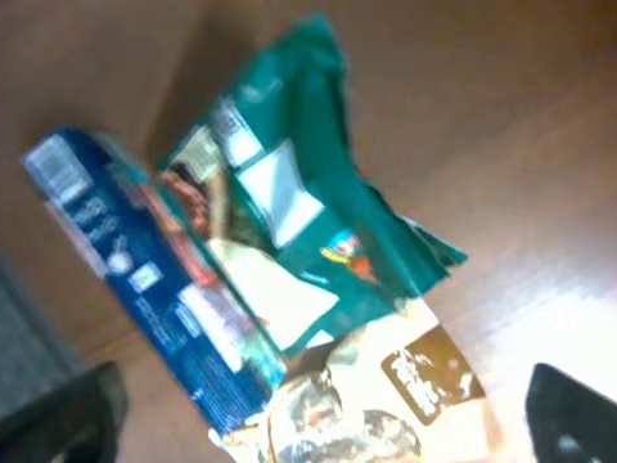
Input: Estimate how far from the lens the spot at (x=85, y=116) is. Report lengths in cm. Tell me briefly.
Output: Around 39.9 centimeters.
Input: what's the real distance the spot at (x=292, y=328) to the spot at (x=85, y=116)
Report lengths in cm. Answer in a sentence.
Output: I get 27.8 centimeters.
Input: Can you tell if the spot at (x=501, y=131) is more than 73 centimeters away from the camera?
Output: No
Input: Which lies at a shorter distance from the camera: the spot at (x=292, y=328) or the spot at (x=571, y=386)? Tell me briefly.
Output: The spot at (x=571, y=386), it seems.
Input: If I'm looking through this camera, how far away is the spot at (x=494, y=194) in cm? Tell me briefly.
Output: Roughly 36.3 centimeters.
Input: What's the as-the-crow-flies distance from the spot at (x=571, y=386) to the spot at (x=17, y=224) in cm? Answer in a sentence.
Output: It comes to 47.0 centimeters.
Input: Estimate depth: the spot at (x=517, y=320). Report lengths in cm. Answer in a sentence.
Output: I'd estimate 36.6 centimeters.
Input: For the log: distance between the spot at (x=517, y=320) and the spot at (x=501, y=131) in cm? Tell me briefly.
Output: 17.0 centimeters or so.
